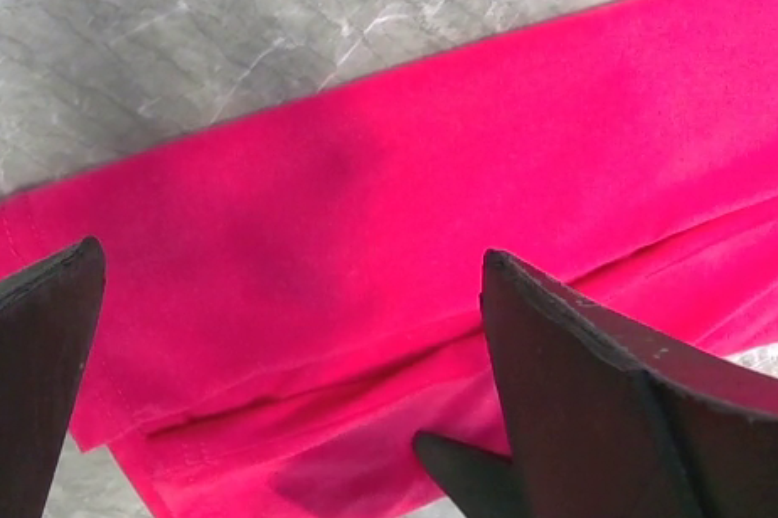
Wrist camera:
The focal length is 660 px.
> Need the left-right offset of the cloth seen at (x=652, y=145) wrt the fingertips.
right 5.5 in
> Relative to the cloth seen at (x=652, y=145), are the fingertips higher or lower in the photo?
lower
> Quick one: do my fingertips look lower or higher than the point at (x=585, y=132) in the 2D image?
lower
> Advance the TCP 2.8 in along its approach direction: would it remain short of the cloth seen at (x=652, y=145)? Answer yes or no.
yes
